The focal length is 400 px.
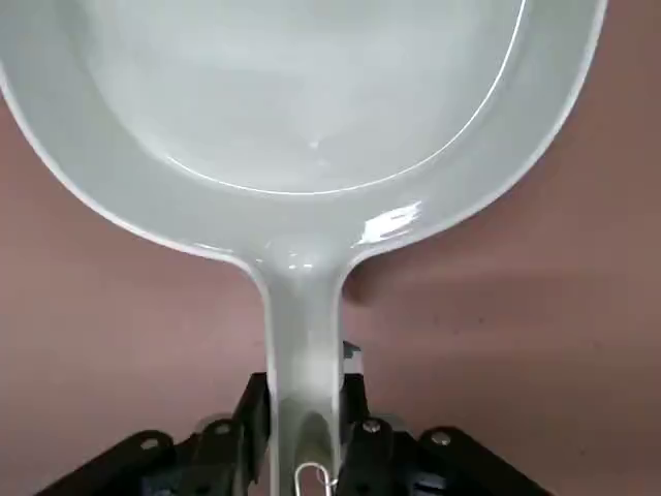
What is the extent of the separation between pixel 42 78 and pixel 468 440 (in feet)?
0.631

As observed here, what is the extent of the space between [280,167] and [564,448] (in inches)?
11.68

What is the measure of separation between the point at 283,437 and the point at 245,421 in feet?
0.107

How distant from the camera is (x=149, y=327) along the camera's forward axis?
257 millimetres

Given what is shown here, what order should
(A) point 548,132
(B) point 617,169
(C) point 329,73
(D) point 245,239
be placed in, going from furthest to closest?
(B) point 617,169 → (C) point 329,73 → (D) point 245,239 → (A) point 548,132

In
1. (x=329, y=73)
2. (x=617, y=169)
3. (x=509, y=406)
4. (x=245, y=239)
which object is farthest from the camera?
(x=509, y=406)

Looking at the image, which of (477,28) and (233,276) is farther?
(233,276)

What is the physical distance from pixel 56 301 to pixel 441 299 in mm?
242

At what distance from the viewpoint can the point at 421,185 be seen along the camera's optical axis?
17.3cm

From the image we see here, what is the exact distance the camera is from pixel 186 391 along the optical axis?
0.913 ft

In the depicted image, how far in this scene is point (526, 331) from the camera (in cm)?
25.7

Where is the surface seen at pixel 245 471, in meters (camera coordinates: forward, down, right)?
(0.112, 0.062, -0.024)

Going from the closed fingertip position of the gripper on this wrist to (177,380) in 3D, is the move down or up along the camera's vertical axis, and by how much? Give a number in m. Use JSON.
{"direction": "down", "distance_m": 0.036}

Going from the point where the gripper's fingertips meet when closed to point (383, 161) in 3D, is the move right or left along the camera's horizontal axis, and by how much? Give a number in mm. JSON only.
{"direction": "right", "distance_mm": 33}

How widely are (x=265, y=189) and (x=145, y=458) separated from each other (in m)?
0.121

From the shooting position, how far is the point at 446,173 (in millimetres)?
171

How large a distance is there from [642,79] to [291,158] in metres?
0.179

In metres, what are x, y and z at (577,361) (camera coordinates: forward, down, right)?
(0.267, 0.075, 0.166)

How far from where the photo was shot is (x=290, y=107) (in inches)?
7.35

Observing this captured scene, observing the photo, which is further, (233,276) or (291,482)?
(233,276)

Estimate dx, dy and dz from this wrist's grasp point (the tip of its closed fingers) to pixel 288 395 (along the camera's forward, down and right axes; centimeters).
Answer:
(-1.1, -0.2, -0.7)

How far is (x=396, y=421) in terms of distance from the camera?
18.1 centimetres

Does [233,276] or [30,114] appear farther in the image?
[233,276]

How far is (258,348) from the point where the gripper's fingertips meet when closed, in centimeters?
11.5

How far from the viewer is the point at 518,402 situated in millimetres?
281

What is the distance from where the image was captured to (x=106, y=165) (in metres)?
0.160

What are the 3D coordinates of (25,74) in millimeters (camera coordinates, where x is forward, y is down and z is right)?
(146, -64, -113)
